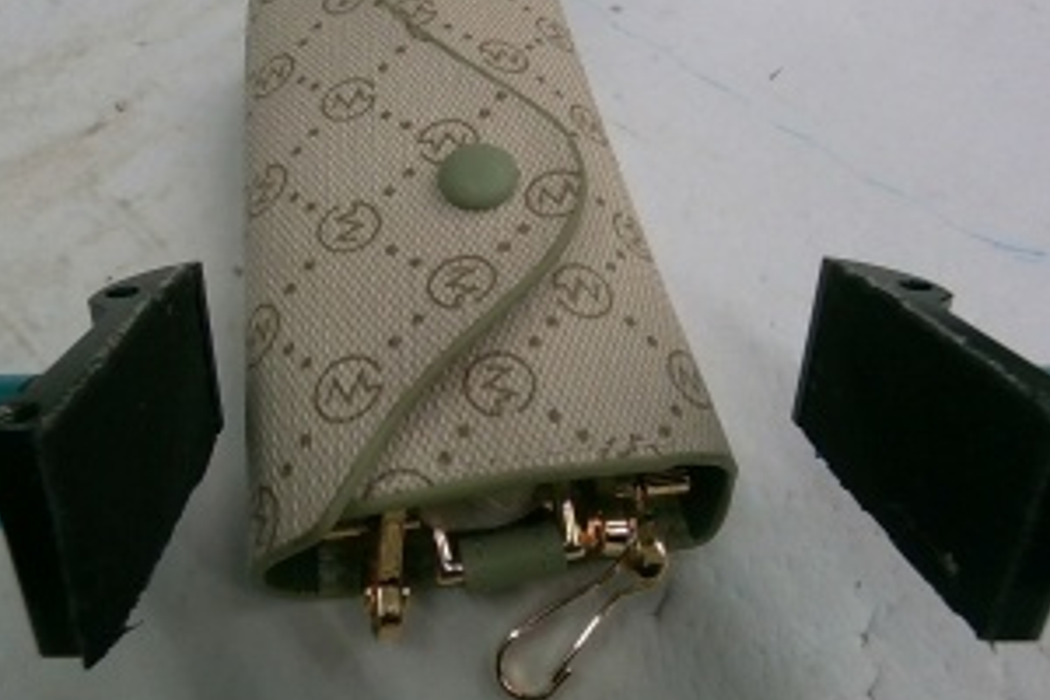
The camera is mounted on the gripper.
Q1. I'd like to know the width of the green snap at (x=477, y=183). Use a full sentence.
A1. A gripper closing on the green snap at (x=477, y=183) needs an opening of about 1.0 centimetres.

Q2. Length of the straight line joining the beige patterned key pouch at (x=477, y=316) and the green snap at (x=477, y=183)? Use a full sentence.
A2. Taking depth into account, the beige patterned key pouch at (x=477, y=316) and the green snap at (x=477, y=183) are 1.9 centimetres apart.

